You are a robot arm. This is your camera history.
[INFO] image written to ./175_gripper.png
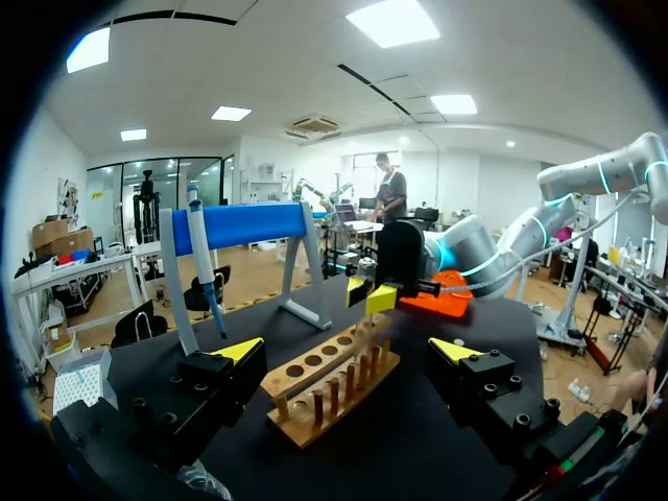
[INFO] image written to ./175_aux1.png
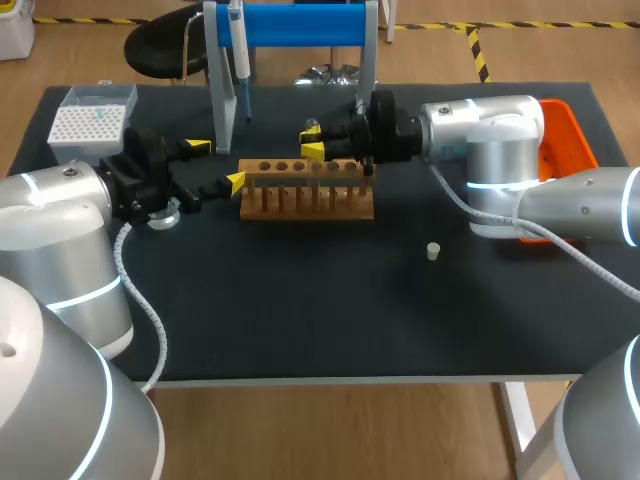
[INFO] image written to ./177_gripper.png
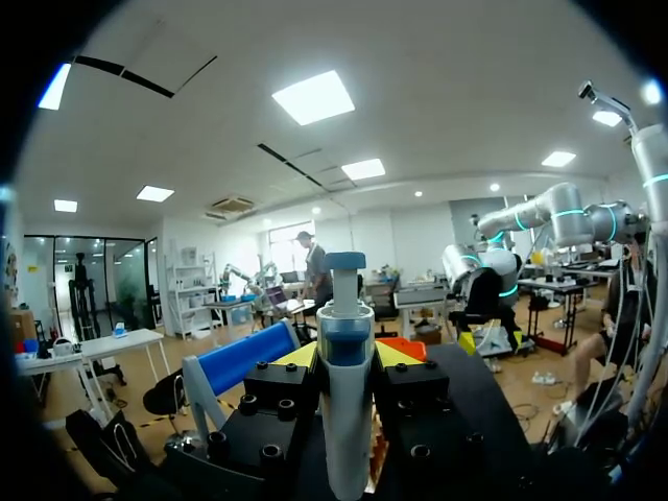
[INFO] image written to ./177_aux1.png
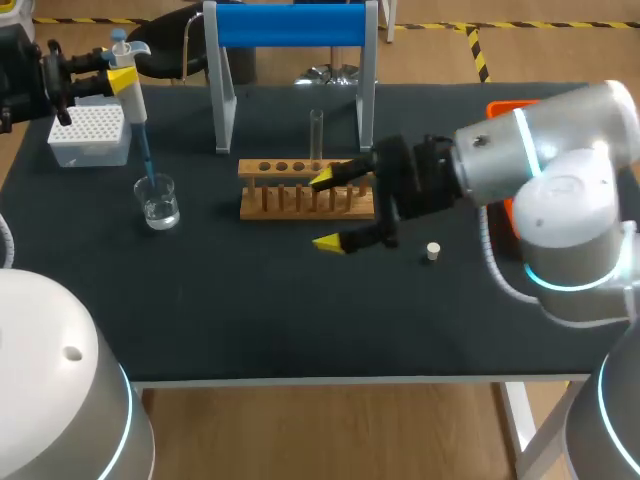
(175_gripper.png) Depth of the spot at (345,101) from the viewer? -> ~2.71 meters
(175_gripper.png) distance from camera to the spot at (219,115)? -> ~2.63 meters
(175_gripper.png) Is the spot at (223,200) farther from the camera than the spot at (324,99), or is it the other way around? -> the spot at (223,200)
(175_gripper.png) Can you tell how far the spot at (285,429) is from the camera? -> ~0.21 meters
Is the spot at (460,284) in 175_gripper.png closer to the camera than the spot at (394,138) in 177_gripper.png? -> yes
